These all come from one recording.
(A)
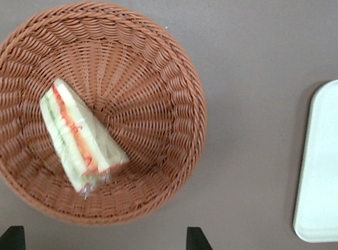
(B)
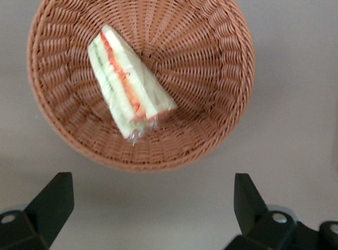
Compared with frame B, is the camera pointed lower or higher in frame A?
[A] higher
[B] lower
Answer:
A
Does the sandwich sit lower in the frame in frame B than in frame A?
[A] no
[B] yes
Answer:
A
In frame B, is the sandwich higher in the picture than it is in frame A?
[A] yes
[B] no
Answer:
A
